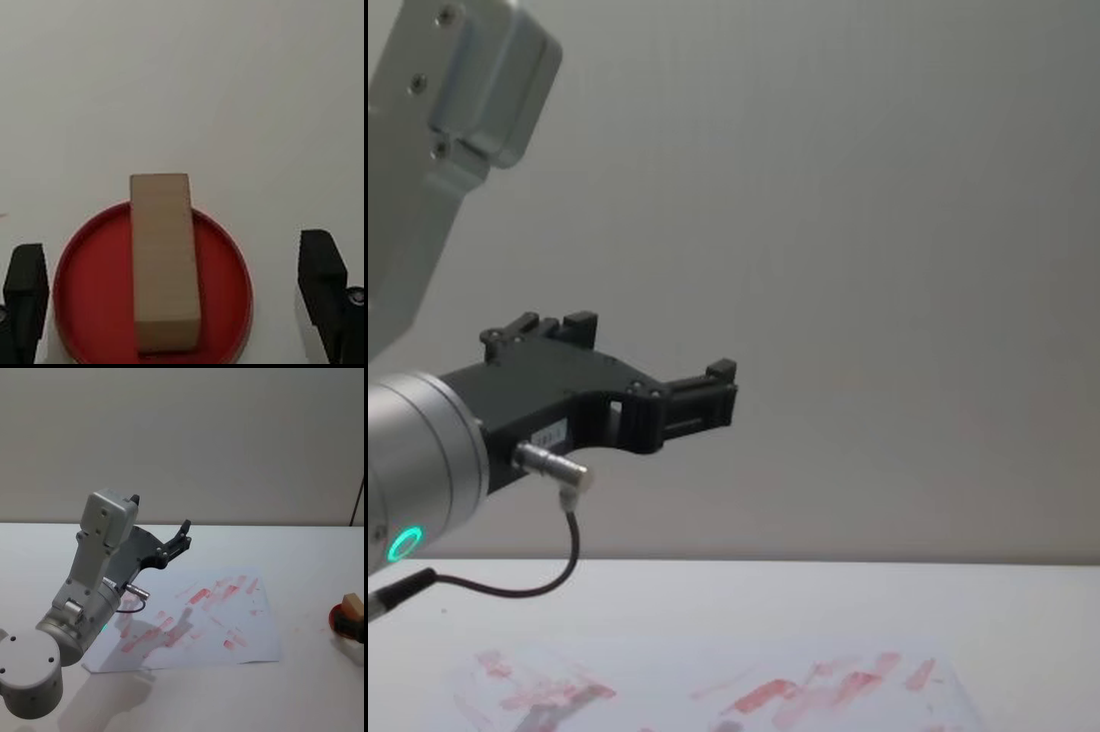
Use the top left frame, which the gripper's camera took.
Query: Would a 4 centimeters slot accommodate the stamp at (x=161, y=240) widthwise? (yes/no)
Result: yes
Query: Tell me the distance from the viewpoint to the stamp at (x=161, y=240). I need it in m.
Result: 0.175
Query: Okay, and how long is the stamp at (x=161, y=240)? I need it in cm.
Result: 5.2
